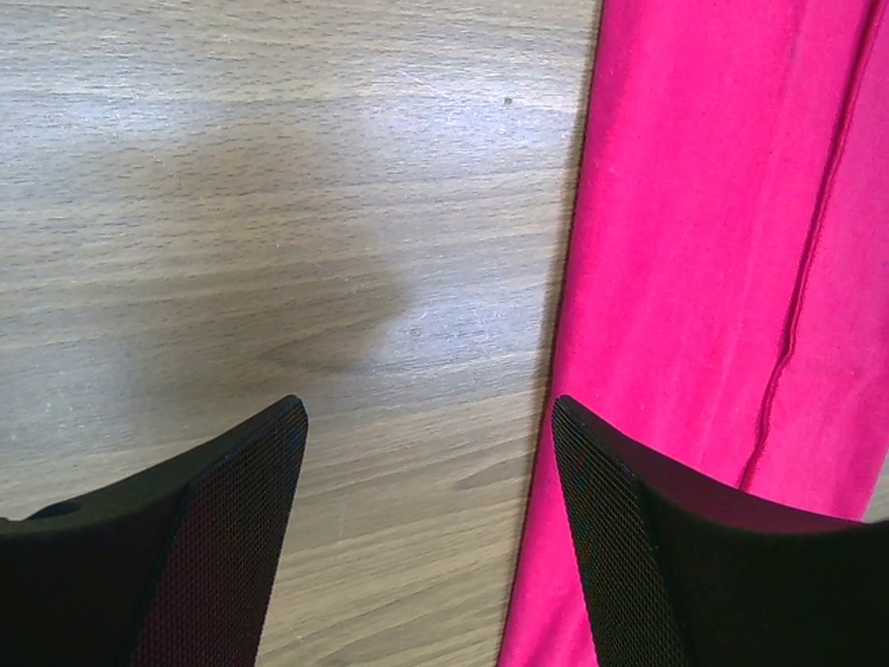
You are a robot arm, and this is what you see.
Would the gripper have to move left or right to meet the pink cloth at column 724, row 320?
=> Right.
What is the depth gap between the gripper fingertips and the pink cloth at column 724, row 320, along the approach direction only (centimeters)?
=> 9.0 cm.
